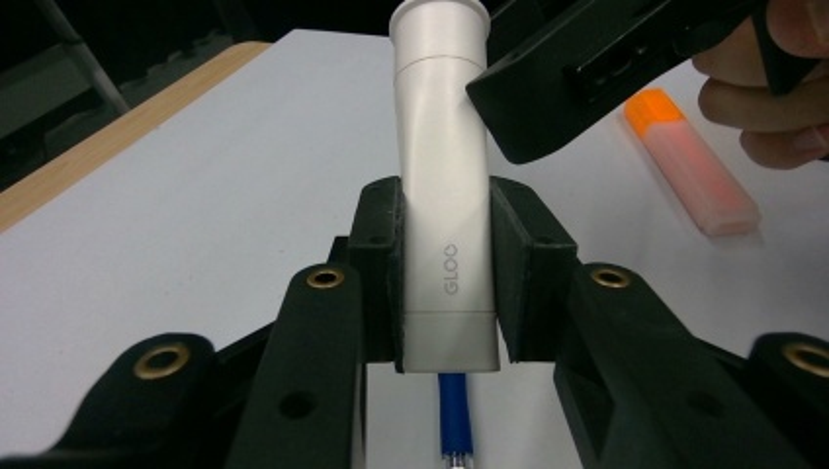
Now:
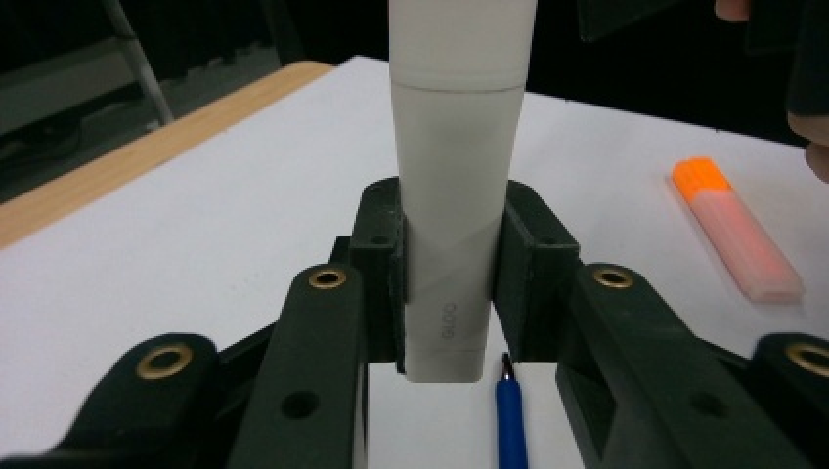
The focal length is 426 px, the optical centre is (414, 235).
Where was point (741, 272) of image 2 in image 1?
[696, 206]
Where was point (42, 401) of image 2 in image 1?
out of view
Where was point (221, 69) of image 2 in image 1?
[182, 62]
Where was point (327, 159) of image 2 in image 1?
[265, 142]
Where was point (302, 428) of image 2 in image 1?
on the gripper
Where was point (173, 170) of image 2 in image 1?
[104, 176]
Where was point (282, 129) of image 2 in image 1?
[218, 118]
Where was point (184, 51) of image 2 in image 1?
[140, 50]
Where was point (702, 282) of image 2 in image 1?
[657, 221]
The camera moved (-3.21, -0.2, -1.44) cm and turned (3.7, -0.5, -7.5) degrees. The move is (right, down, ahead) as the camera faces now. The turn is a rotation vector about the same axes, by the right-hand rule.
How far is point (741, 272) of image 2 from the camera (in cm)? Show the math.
Same point in image 1: (696, 206)
Lens distortion: small
Without the rotation = (696, 206) rotated by (-3.7, 0.5, 7.5) degrees = (701, 271)
Parallax in x = 701 - 741 = -40 px
Pixels from centre = 701 - 414 = 287 px
Depth = (focal length * move right - pixels from centre * move ahead) / parallax = (426 * (-3.21) - 287 * (-1.44)) / (-40) = (-1367.46 - (-413.28)) / (-40) = -954.18 / (-40) = 23.9 cm
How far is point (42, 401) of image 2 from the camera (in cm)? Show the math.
Same point in image 1: out of view, so can't triangulate
Depth ≈ 19.9 cm
